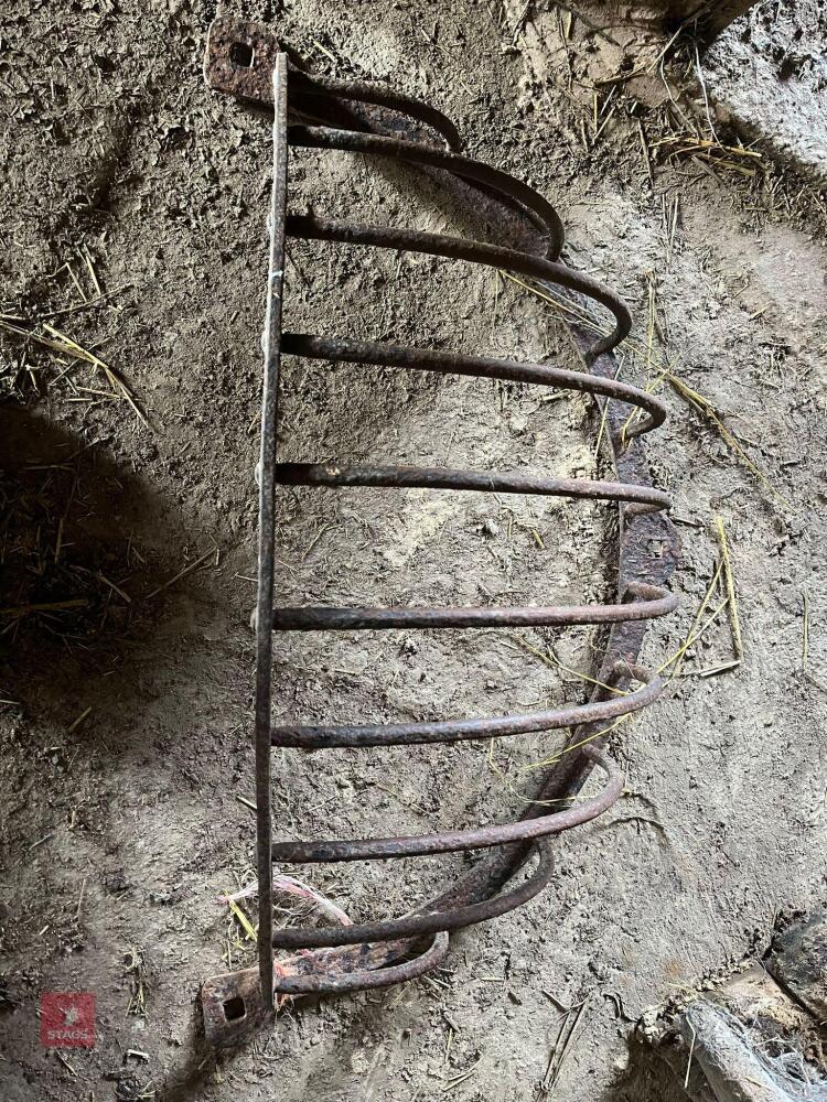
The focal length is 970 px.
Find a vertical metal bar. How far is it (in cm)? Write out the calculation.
Position in the image: (269, 550)
Edges: (262, 1000), (282, 54)
Size in pixels = √((282 − 262)² + (1000 − 54)²) = 946 px
Actual size ≈ 67.0 cm
Depth = focal length × actual size / size in pixels = 970 × 67.0 / 946 = 68.7 cm
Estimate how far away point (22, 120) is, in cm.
90.3
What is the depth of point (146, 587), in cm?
93.6
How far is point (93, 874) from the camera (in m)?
0.938
